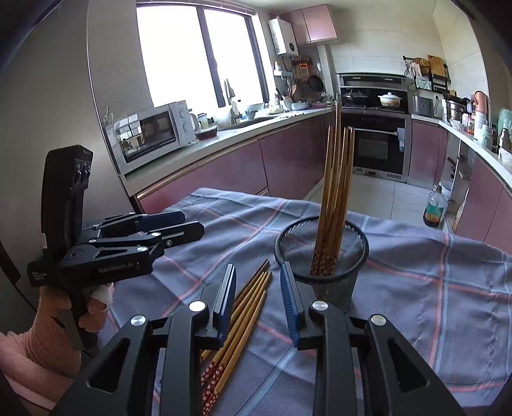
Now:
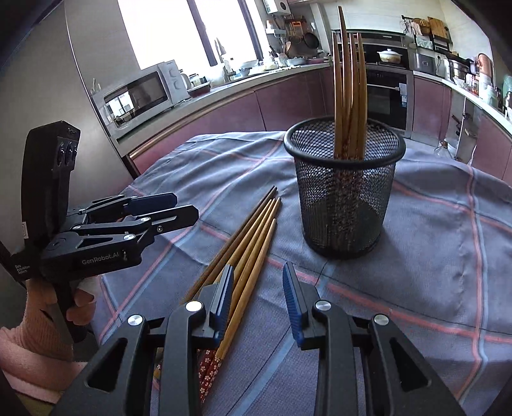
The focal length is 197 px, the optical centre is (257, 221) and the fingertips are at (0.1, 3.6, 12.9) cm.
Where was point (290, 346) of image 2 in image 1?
[269, 386]
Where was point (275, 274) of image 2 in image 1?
[262, 335]
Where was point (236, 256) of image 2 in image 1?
[234, 317]
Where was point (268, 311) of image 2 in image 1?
[255, 361]
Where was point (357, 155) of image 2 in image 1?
[332, 255]
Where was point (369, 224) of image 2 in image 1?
[338, 302]
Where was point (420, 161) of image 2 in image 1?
[398, 235]
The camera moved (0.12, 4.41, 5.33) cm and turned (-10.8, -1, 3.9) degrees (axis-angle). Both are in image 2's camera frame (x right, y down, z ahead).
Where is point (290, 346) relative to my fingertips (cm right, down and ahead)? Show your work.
Match in image 1: (269, 386)
Lens distortion: too large to triangulate
Depth by eye ≈ 11.9 cm
Right of the camera ≈ 2.4 cm
Down from the camera ≈ 8.9 cm
Offset = (right, down, depth) - fingertips = (2.4, 8.9, 11.9) - (0.1, 3.6, 12.9) = (2.3, 5.3, -1.0) cm
Would closing now pinch that exact spot? no
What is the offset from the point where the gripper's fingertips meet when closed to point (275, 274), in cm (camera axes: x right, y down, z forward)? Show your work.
Match in image 1: (262, 335)
Lens distortion: too large to triangulate
Depth by eye ≈ 16.4 cm
Right of the camera = (x - centre x) × depth / focal length = (275 - 257) × 16.4 / 197 = 1.5 cm
Down from the camera = (y - centre y) × depth / focal length = (274 - 221) × 16.4 / 197 = 4.4 cm
Offset = (right, down, depth) - fingertips = (1.5, 4.4, 16.4) - (0.1, 3.6, 12.9) = (1.4, 0.8, 3.5) cm
Would closing now pinch that exact spot? no
